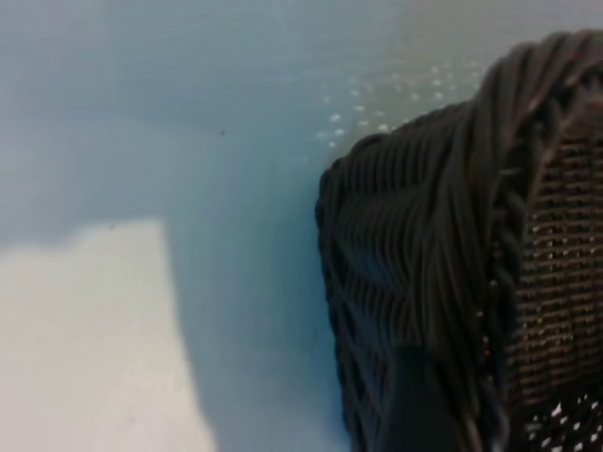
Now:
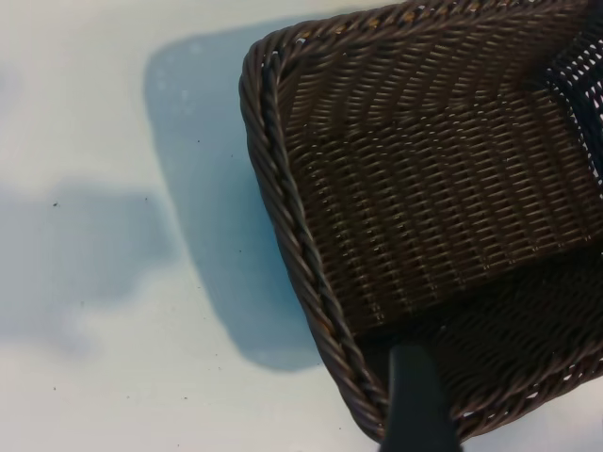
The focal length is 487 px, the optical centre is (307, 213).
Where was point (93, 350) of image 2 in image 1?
out of view
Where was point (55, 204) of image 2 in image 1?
out of view
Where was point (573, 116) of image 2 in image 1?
out of view
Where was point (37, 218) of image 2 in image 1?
out of view
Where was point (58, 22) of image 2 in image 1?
out of view
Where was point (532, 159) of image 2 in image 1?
out of view
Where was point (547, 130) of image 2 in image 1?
out of view
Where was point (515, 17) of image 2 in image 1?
out of view
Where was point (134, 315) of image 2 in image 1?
out of view
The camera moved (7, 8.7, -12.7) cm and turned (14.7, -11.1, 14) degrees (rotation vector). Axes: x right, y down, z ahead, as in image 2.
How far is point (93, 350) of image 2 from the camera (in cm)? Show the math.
In image 1: out of view, so can't triangulate
Depth ≈ 25.9 cm
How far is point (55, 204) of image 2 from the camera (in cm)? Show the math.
In image 1: out of view, so can't triangulate
Depth ≈ 27.0 cm
